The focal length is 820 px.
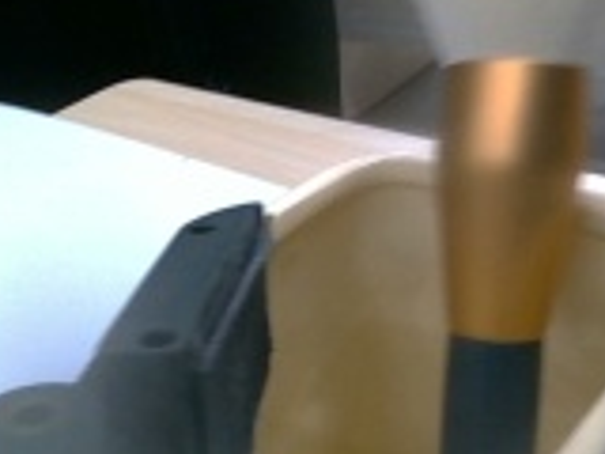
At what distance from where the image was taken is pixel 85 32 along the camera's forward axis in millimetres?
1441

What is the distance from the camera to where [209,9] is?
145.2 cm

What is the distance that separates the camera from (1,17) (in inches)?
52.04

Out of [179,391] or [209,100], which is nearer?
[179,391]

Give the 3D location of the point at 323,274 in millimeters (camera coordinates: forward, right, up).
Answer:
(167, 5, -9)

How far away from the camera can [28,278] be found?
1.211 ft

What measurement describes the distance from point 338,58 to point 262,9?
0.156m

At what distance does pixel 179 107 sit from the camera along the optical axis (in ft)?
1.814

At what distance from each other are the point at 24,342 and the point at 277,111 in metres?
0.241

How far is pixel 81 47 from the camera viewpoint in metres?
1.445

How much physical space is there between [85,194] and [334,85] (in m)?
0.984

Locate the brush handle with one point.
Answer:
[512,217]

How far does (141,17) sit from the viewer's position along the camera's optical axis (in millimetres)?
1524

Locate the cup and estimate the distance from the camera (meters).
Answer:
[345, 274], 0.169 meters

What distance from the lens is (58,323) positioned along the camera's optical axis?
1.100 ft

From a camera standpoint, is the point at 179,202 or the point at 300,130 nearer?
the point at 179,202

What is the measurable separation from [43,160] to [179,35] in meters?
1.147

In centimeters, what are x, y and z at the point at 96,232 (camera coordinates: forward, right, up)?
(39.1, -9.4, -0.2)

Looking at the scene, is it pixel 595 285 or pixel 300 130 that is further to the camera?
pixel 300 130
